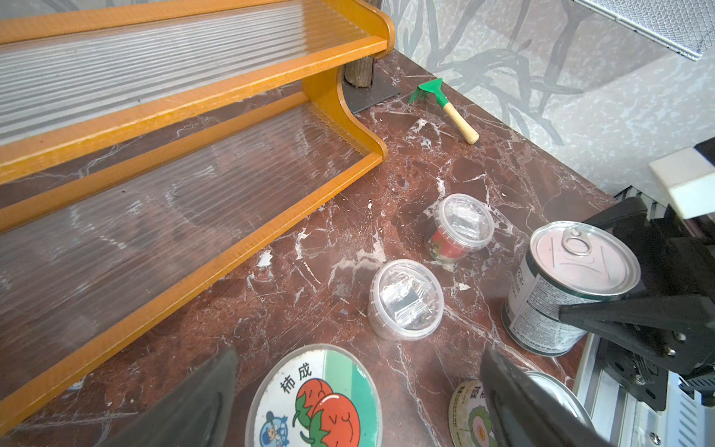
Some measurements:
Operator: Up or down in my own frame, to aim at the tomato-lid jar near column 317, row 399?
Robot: down
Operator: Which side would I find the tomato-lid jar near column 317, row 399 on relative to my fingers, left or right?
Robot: left
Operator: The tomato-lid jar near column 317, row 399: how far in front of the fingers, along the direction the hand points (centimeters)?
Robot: 3.3
